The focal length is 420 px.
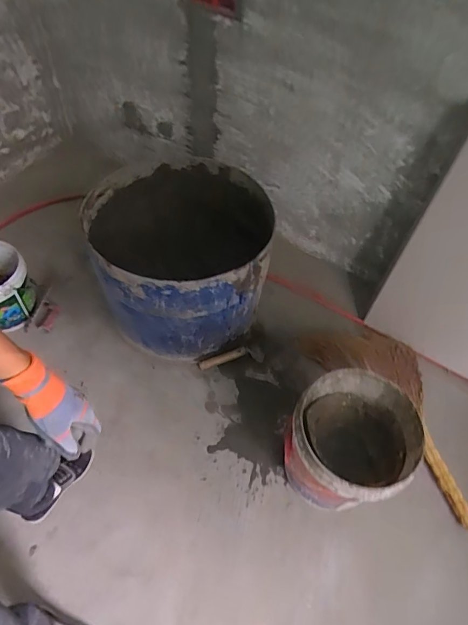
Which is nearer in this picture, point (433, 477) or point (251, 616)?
point (251, 616)

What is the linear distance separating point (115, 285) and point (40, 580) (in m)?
0.79

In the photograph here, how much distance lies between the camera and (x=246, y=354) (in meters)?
1.44

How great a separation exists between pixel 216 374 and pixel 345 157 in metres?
0.81

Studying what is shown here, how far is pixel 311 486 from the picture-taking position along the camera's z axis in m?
1.04

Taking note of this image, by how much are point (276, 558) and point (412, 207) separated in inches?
43.02

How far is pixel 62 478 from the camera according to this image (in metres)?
1.12

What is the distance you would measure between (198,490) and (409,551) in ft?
1.99

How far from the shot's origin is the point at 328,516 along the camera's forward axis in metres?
1.18

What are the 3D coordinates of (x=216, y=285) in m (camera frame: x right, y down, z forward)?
(-0.047, -0.072, 1.123)

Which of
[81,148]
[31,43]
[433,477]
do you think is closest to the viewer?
[433,477]

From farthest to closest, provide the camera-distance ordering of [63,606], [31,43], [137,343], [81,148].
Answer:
1. [81,148]
2. [31,43]
3. [137,343]
4. [63,606]

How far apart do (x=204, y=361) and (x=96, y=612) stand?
733 mm

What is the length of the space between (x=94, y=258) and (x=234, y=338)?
53.1 centimetres

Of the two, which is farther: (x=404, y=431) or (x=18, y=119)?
(x=18, y=119)

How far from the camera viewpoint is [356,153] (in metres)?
1.26

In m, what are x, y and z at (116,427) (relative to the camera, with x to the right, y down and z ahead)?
(-0.365, 0.358, 1.294)

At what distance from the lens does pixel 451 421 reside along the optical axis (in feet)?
4.38

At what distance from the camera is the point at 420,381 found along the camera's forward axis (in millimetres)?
1402

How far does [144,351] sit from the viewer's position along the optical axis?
4.686 feet

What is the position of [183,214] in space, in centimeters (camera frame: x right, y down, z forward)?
(-18.0, -34.7, 146.7)

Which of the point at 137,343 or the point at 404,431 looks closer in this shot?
the point at 404,431

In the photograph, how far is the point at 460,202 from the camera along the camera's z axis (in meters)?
1.26
